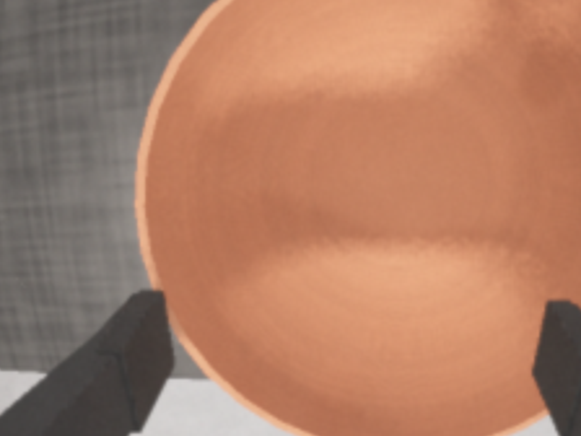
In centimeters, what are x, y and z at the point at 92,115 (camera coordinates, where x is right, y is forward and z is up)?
(-8.5, 22.2, 4.5)

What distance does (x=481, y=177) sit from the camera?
210 mm

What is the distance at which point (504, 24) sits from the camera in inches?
6.80

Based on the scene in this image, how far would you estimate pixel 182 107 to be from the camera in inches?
6.60

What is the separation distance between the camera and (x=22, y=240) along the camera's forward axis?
0.237 metres

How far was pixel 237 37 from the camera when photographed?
0.547ft

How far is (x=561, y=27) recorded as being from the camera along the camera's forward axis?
0.157 metres

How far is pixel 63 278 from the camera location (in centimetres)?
24.0

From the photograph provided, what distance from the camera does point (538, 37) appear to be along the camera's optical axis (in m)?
0.169

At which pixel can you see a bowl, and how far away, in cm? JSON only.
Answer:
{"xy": [403, 185], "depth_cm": 21.4}
